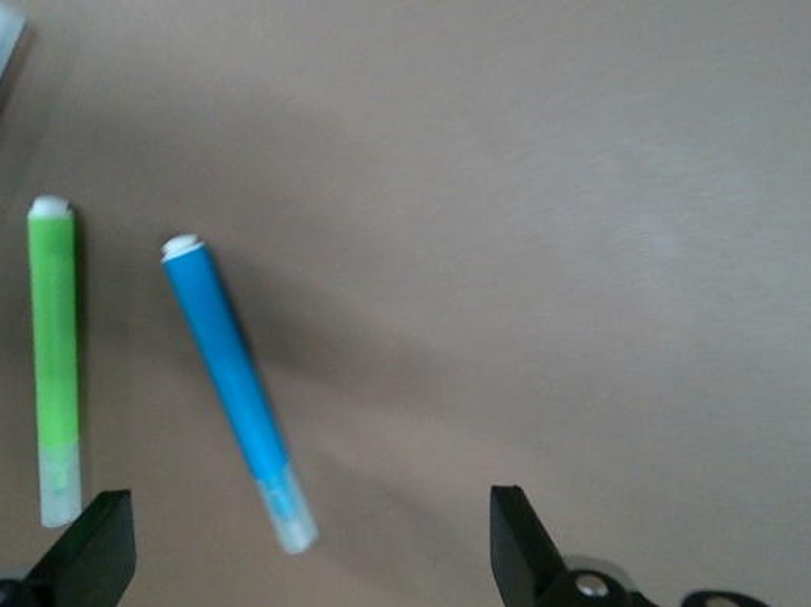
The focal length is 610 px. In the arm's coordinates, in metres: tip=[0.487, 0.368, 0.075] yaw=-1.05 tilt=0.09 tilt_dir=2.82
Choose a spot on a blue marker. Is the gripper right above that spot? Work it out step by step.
Blue marker: at (234, 388)
Going straight down, the gripper lands at: (335, 396)
Offset right in the picture: about -0.037 m
Offset up in the picture: about 0.008 m
Picture right, in the arm's axes = (cos(yaw), sin(yaw)) = (cos(-1.05), sin(-1.05)) = (0.498, -0.867)
Picture up, in the arm's axes = (-sin(yaw), cos(yaw)) = (0.867, 0.498)
Move = offset right * picture right + offset up * picture up = -0.037 * (0.498, -0.867) + 0.008 * (0.867, 0.498) = (-0.011, 0.036) m
Target = tip + move = (0.487, 0.368) + (-0.011, 0.036) = (0.476, 0.404) m
Distance to move = sqrt((-0.011)^2 + 0.036^2) = 0.038 m
Lined up (within 0.02 m)? 0.038 >= 0.02, so no
